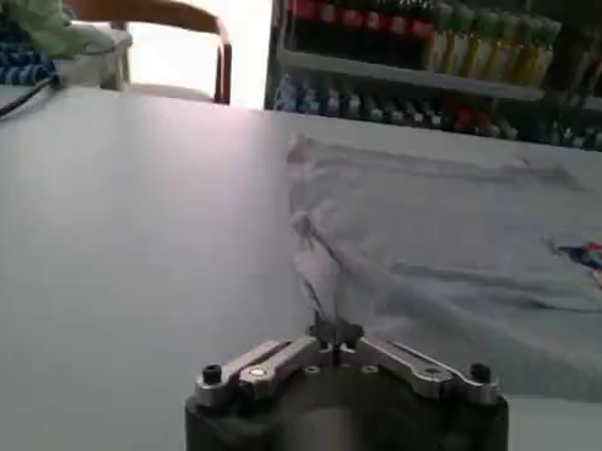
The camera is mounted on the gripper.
Measured from the camera, the closer of the cloth at (492,264) and the surface at (433,210) is the cloth at (492,264).
In terms of distance to the camera, between the surface at (5,125) and the surface at (492,164) the larger belongs to the surface at (492,164).
Between the surface at (489,266) and the surface at (28,71), the one lying at greater depth is the surface at (28,71).
The surface at (481,131) lies at roughly 1.393 m from the camera.
The range from the camera to the surface at (112,140) is 0.444 m.
Between the surface at (112,140) and the surface at (492,164), the distance is 0.473 m.
